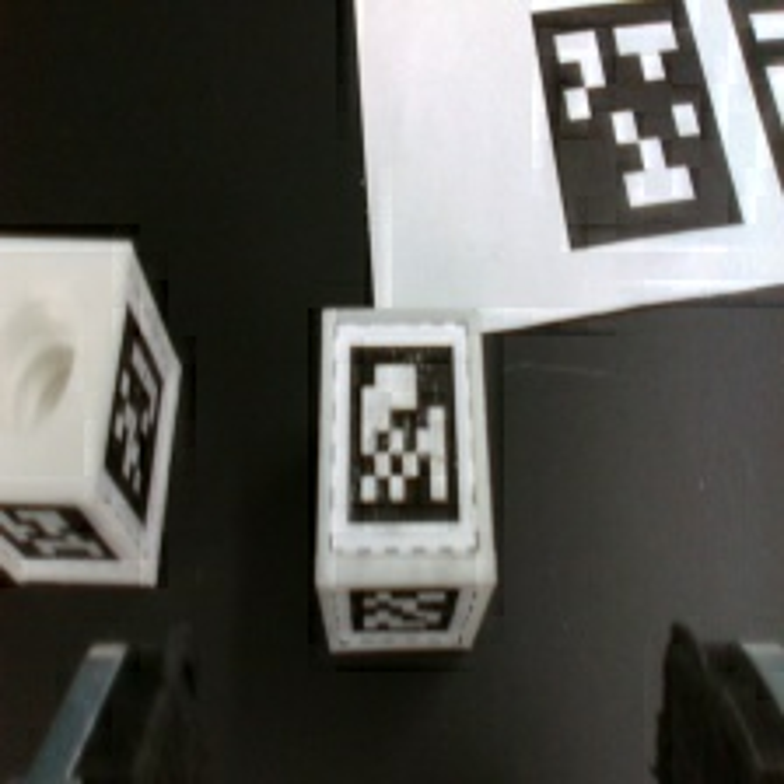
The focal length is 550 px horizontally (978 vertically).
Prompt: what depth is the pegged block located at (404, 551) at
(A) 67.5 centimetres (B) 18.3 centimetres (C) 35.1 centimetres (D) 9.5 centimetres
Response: (D)

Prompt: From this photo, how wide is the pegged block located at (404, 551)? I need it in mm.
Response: 30 millimetres

